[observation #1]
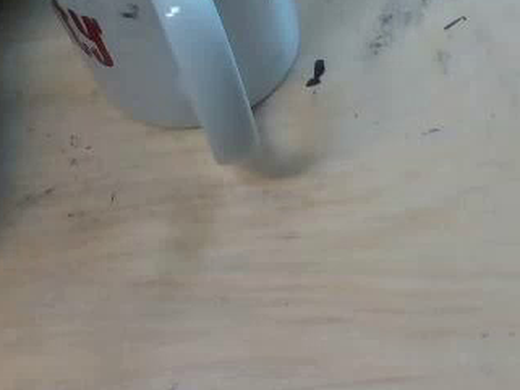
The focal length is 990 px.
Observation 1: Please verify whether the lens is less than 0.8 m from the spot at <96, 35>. Yes.
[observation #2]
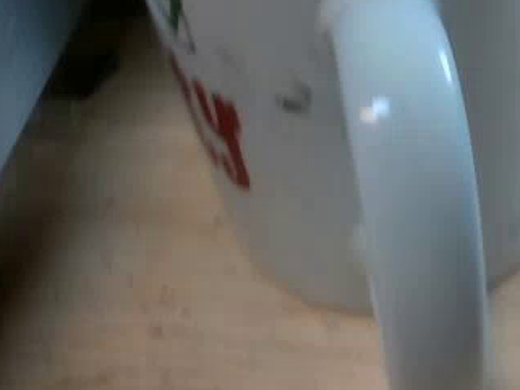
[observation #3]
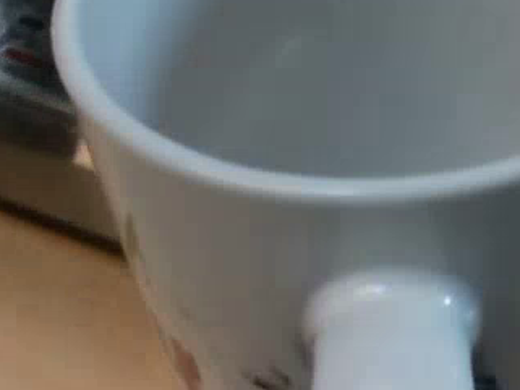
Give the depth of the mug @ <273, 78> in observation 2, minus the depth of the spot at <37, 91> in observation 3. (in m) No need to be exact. -0.15 m.
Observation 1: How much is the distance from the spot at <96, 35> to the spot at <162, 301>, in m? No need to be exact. 0.09 m.
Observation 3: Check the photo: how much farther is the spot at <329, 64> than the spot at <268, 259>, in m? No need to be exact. 0.07 m.
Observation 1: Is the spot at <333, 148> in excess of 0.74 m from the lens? No.
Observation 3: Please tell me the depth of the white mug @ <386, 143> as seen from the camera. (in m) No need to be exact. 0.18 m.
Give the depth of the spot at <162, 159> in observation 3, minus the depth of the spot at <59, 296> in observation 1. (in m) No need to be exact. -0.23 m.
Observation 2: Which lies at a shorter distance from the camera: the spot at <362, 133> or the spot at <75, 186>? The spot at <362, 133>.
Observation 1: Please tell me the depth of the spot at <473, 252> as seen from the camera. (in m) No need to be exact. 0.31 m.
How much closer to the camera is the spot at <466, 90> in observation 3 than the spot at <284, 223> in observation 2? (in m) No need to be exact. 0.03 m.
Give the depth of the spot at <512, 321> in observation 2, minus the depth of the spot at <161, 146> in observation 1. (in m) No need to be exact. -0.17 m.
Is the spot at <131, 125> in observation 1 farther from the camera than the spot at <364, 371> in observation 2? Yes.
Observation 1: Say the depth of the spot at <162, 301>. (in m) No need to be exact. 0.33 m.
